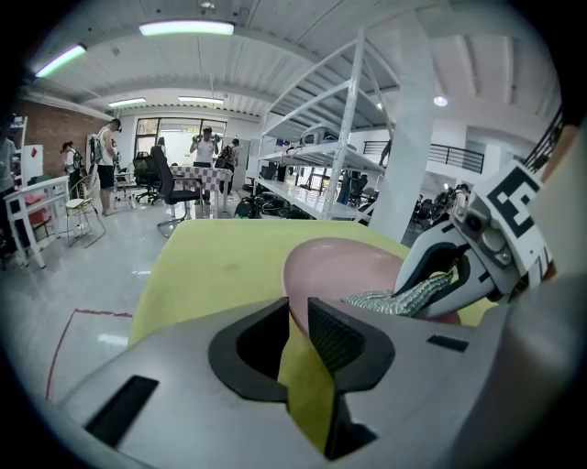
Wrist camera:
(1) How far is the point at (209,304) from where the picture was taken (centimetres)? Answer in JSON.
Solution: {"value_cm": 12.4}
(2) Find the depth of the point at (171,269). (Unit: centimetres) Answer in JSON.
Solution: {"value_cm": 14.4}
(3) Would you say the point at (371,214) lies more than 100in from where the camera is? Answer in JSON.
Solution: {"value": false}
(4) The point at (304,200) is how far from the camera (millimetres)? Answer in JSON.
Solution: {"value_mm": 1197}
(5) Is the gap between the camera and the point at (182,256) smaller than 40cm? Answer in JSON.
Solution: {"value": true}
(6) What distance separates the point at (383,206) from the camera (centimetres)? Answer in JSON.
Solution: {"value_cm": 94.5}
